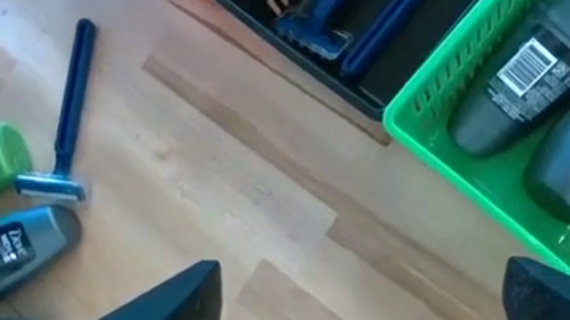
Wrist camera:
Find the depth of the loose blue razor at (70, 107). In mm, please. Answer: 336 millimetres
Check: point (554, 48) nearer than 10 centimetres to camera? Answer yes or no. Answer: no
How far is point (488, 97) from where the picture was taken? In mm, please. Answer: 241 millimetres
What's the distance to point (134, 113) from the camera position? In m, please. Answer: 0.328 metres
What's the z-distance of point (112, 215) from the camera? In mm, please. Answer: 318 millimetres
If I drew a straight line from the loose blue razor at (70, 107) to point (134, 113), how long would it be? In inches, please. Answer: 1.7 inches
